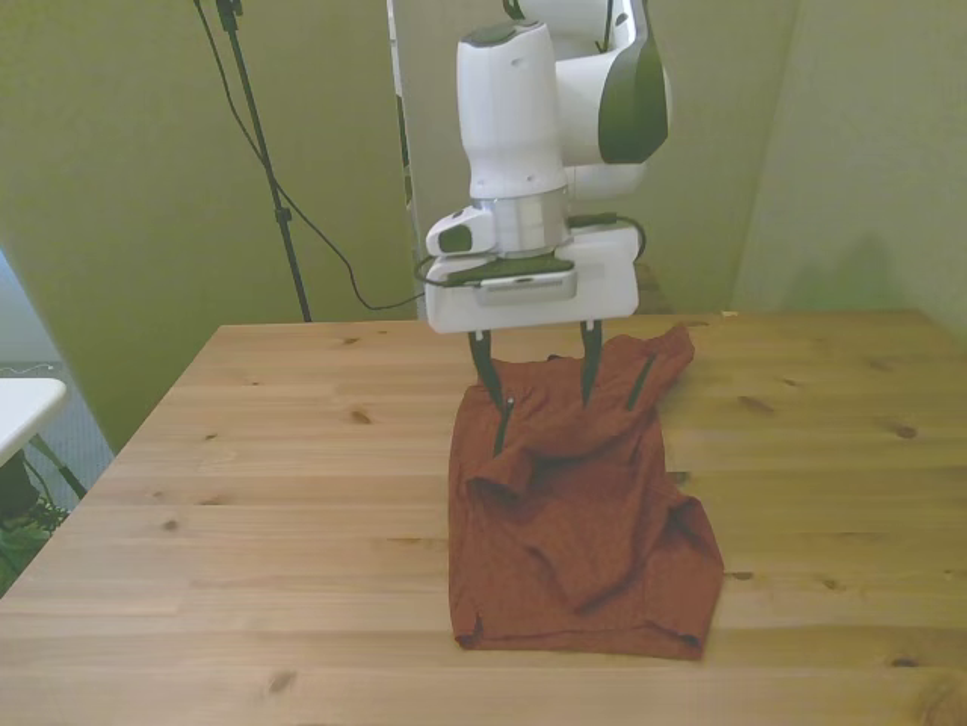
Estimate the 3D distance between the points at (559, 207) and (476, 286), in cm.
10.6
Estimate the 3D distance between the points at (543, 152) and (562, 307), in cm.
14.2
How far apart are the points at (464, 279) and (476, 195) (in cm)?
8.0
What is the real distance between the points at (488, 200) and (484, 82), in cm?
9.1
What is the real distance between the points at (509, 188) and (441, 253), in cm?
8.5
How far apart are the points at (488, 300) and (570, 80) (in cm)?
20.7
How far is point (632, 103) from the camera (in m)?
0.51
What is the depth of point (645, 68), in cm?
51.3
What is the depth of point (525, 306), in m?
0.56
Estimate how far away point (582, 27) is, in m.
0.66
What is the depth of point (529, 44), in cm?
46.1
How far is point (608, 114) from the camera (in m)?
0.52
